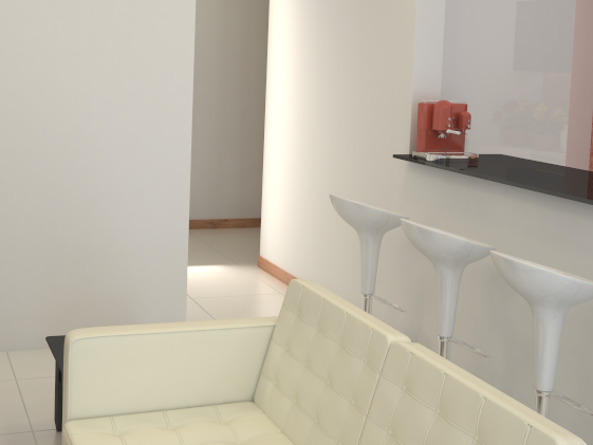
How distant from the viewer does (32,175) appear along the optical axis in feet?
17.3

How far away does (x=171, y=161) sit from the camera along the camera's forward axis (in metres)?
5.58

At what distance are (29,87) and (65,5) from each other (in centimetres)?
51

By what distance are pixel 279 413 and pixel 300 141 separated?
12.5ft

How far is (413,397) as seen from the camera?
2.75 metres

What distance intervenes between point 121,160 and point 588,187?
2.58m

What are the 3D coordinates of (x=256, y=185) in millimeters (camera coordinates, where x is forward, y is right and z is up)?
(9539, -410, 377)

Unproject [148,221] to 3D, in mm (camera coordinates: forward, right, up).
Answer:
(5586, -887, 5)

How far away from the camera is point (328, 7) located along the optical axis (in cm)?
649

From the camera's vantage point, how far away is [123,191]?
5492mm

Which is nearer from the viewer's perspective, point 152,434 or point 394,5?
point 152,434

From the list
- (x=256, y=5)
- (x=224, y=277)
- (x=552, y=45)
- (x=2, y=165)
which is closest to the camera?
(x=2, y=165)

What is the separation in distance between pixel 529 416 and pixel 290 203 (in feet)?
16.2

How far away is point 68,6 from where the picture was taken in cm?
517

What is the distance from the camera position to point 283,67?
7.25 meters

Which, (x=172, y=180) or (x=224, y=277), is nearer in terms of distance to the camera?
(x=172, y=180)

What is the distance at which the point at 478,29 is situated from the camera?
19.0 feet

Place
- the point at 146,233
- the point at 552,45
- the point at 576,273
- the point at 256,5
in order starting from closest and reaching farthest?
1. the point at 576,273
2. the point at 146,233
3. the point at 552,45
4. the point at 256,5

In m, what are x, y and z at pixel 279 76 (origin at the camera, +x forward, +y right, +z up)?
(7.34, -0.13, 1.15)

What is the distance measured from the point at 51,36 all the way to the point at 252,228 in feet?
15.1

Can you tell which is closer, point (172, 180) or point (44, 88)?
point (44, 88)

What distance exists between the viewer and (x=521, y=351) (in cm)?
468

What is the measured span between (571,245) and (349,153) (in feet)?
7.26
